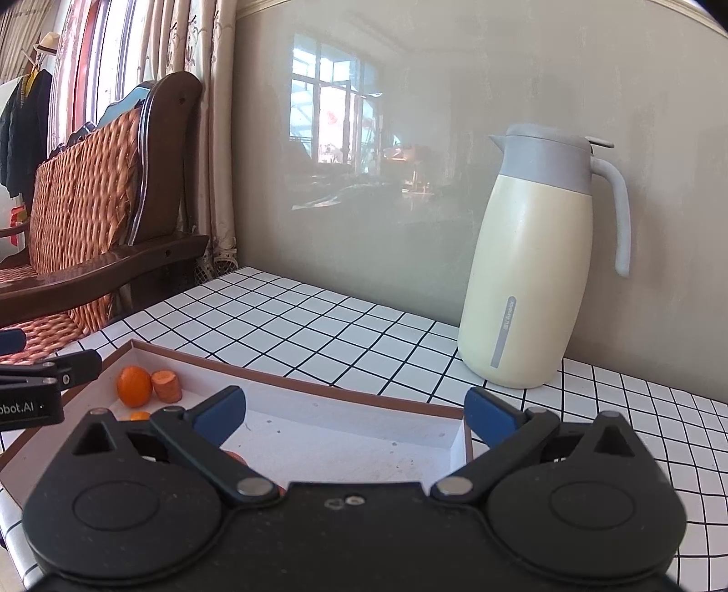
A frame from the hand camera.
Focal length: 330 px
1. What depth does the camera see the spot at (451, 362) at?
Roughly 39.1cm
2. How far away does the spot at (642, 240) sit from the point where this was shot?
Roughly 32.1cm
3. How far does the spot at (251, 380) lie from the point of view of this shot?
Roughly 27.9cm
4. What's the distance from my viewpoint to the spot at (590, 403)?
Roughly 31.4cm
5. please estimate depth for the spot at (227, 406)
Roughly 10.7cm
